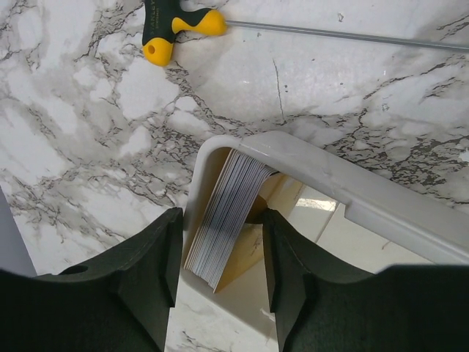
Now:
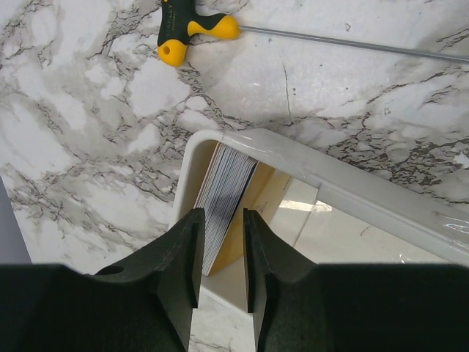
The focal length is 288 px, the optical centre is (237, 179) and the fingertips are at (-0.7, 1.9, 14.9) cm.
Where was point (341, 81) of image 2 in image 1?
[335, 75]
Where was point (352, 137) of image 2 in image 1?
[349, 135]
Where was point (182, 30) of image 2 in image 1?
[167, 27]
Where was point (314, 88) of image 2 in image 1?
[306, 84]
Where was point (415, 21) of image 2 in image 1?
[413, 8]
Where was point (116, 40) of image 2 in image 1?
[102, 40]
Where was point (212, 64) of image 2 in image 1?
[200, 62]
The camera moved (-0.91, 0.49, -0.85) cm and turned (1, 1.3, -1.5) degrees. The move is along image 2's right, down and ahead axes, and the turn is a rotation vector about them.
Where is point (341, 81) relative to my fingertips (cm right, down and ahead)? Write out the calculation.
Same point in image 1: (335, 75)
Lens distortion: small
Without the rotation = (335, 75) rotated by (-1, -1.3, 1.5) degrees = (330, 84)
Shift in x = 330 - 341 = -11 px
Pixels from centre = 330 - 237 = 93 px
Depth = (focal length * move right - pixels from centre * move ahead) / shift = (288 * (-0.91) - 93 * (-0.85)) / (-11) = (-262.08 - (-79.05)) / (-11) = -183.03 / (-11) = 16.6 cm
Right of the camera = (x - centre x) * depth / focal length = (341 - 237) * 16.6 / 288 = 6.0 cm
Down from the camera = (y - centre y) * depth / focal length = (81 - 179) * 16.6 / 288 = -5.6 cm
Offset = (right, down, depth) - fingertips = (6.0, -5.6, 16.6) - (-0.7, 1.9, 14.9) = (6.7, -7.5, 1.7) cm
Would closing now pinch that exact spot? no
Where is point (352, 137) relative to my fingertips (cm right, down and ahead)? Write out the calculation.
Same point in image 1: (349, 135)
Lens distortion: small
Without the rotation = (349, 135) rotated by (-1, -1.3, 1.5) degrees = (342, 143)
Shift in x = 342 - 352 = -10 px
Pixels from centre = 342 - 237 = 105 px
Depth = (focal length * move right - pixels from centre * move ahead) / shift = (288 * (-0.91) - 105 * (-0.85)) / (-10) = (-262.08 - (-89.25)) / (-10) = -172.83 / (-10) = 17.3 cm
Right of the camera = (x - centre x) * depth / focal length = (352 - 237) * 17.3 / 288 = 6.9 cm
Down from the camera = (y - centre y) * depth / focal length = (137 - 179) * 17.3 / 288 = -2.5 cm
Offset = (right, down, depth) - fingertips = (6.9, -2.5, 17.3) - (-0.7, 1.9, 14.9) = (7.6, -4.4, 2.4) cm
Would closing now pinch that exact spot? no
